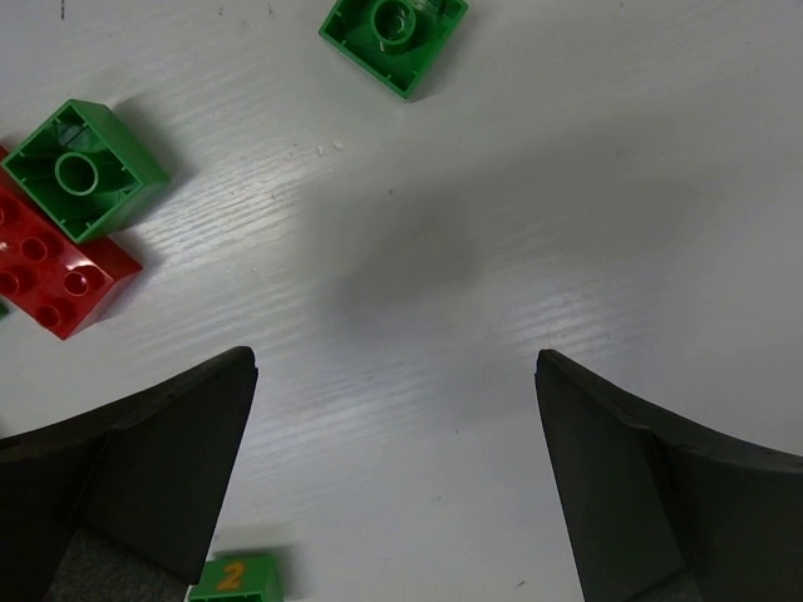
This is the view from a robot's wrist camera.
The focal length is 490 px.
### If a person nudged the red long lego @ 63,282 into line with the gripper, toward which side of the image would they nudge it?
right

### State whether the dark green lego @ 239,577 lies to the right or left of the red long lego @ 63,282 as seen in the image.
right

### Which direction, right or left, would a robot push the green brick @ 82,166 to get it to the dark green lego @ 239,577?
right

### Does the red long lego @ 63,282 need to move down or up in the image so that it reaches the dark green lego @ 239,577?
down

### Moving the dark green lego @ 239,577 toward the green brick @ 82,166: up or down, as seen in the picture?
up

